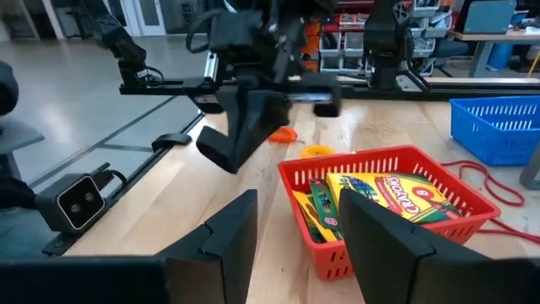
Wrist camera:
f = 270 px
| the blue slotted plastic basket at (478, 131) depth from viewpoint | 14.0 inches |
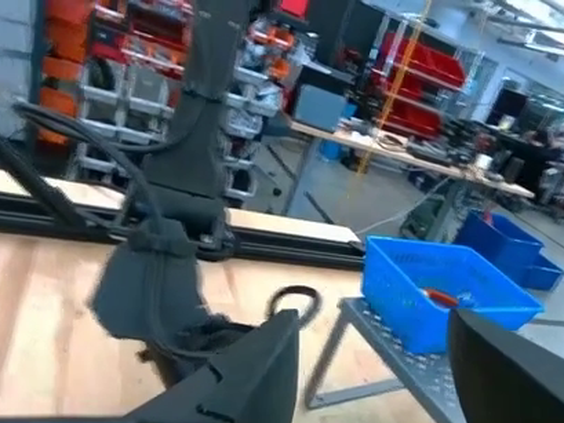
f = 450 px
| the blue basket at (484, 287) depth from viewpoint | 18.9 inches |
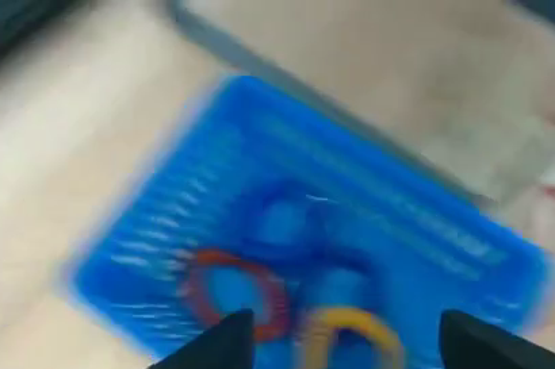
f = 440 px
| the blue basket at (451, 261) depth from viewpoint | 8.0 inches |
